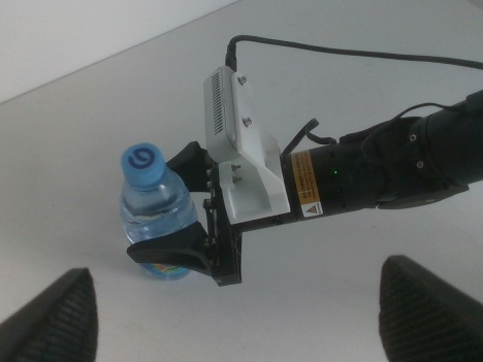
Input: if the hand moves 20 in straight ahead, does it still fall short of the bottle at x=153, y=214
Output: no
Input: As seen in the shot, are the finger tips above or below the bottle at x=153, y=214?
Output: below
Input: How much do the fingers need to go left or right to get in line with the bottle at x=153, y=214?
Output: left: 61 mm
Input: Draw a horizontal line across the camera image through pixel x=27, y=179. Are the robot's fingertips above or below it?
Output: below
